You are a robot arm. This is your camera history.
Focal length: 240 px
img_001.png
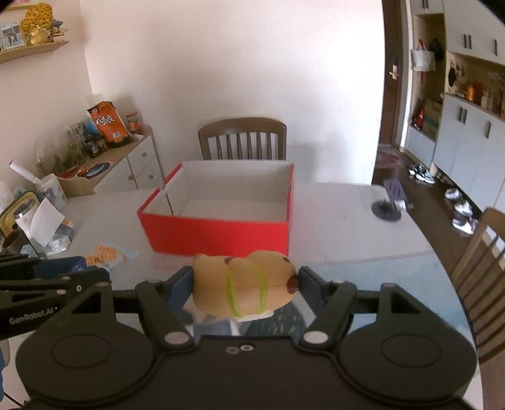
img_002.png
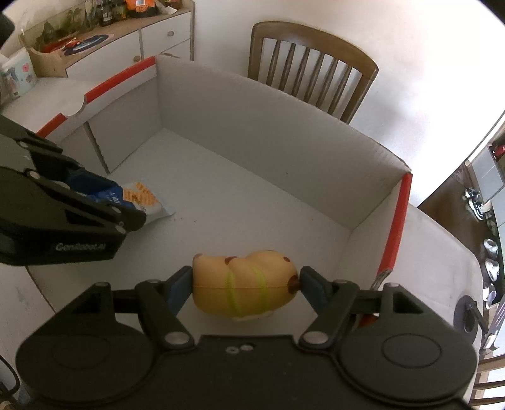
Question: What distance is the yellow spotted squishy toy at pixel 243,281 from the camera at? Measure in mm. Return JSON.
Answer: {"estimate_mm": 126}

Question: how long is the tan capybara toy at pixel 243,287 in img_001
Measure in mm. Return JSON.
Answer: {"estimate_mm": 60}

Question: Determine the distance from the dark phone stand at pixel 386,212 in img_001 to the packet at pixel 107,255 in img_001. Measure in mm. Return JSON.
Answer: {"estimate_mm": 574}

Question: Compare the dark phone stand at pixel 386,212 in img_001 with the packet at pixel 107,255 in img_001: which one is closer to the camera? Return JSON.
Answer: {"estimate": "packet"}

